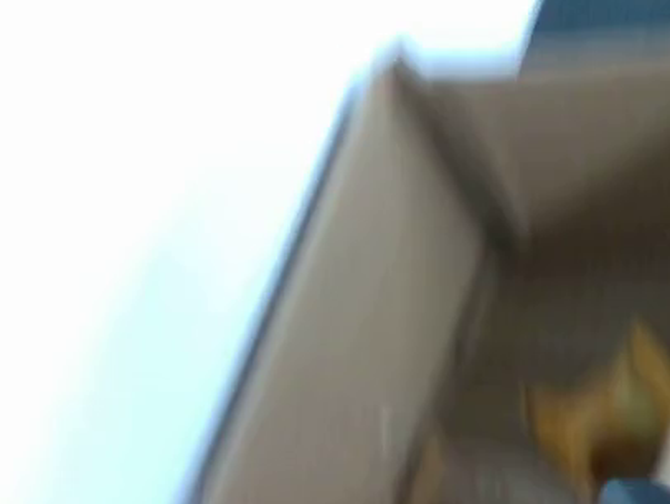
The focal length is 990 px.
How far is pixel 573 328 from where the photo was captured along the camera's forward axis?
0.61 metres

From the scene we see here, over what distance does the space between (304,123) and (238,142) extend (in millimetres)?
55

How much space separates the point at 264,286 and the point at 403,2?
0.20 meters

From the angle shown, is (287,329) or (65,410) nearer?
(65,410)

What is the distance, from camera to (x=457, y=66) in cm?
55.3

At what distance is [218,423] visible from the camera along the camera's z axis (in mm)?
494

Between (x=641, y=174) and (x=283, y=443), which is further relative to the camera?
(x=641, y=174)

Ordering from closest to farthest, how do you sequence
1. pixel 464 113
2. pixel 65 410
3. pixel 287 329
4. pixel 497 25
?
pixel 65 410
pixel 287 329
pixel 464 113
pixel 497 25

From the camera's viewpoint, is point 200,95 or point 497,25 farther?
point 497,25

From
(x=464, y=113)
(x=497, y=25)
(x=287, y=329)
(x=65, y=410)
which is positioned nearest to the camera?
(x=65, y=410)

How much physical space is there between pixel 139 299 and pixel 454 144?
228 millimetres

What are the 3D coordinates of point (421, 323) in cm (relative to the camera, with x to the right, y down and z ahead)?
(5.0, 4.1, 58.0)

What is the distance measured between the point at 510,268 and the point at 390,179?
0.503ft

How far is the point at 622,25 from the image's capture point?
73.4cm

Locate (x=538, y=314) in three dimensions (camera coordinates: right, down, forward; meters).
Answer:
(0.127, 0.039, 0.628)

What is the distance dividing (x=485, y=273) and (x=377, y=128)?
16.2 centimetres

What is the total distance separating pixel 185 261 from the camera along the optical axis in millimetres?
463

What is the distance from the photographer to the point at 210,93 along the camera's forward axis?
0.47 metres

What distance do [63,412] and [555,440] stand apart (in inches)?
11.47

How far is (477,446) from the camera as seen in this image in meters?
0.59

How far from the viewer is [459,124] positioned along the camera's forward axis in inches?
22.63

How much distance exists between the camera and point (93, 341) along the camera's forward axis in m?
0.42

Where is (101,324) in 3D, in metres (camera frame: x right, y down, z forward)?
(-0.101, 0.031, 0.424)
